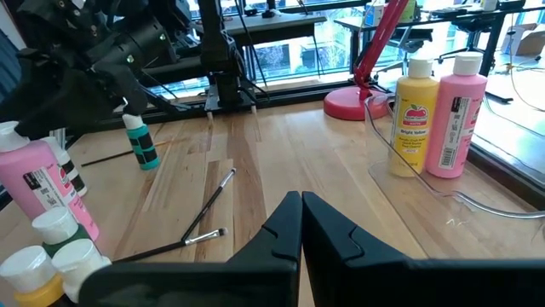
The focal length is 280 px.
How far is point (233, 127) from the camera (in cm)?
60.8
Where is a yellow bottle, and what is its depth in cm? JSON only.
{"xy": [417, 89], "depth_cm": 33.4}
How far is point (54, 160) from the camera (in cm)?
29.4
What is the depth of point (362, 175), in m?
0.416
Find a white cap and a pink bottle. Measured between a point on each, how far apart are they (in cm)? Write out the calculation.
White cap: at (27, 269), depth ≈ 19.7 cm
Pink bottle: at (462, 86), depth ≈ 32.4 cm
Difference in the image plane ≈ 43.1 cm
Depth difference = 32.4 - 19.7 = 12.7 cm
Distance = √(difference in the image plane² + depth difference²) = √(43.1² + 12.7²) = 44.9 cm
